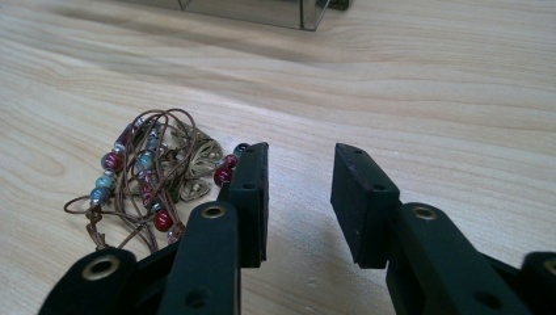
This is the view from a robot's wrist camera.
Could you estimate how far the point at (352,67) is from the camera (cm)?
About 17.2cm.
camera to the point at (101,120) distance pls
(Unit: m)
About 0.164m.
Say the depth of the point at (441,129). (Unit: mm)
About 143mm.
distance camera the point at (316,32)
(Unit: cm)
About 19.4cm.
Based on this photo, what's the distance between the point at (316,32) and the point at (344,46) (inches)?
About 0.9in.
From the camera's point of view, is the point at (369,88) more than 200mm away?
No.
